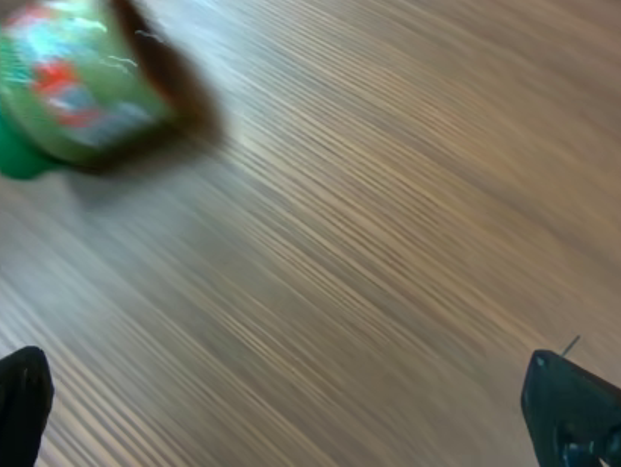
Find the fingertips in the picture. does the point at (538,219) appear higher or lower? Higher.
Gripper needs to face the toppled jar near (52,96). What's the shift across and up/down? Left by 3.8 inches / up by 1.0 inches.
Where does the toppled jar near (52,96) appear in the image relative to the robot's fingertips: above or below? Above.
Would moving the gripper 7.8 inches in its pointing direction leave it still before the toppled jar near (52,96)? No.
